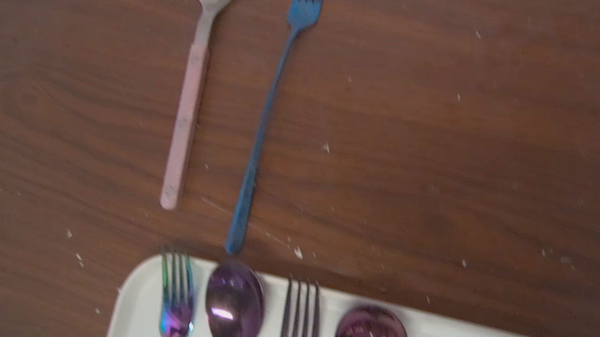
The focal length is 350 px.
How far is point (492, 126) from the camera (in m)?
0.21
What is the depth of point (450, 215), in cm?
20.4
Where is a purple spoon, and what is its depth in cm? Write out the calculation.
Position in the image: (235, 302)
Opposite edges: (207, 314), (263, 308)
Size in the image = sqrt((263 - 207)^2 + (314 - 308)^2) = 56 px
Actual size ≈ 3.4 cm
Distance = focal length * actual size / size in the image = 350 * 3.4 / 56 = 21.2 cm
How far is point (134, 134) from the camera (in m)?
0.27
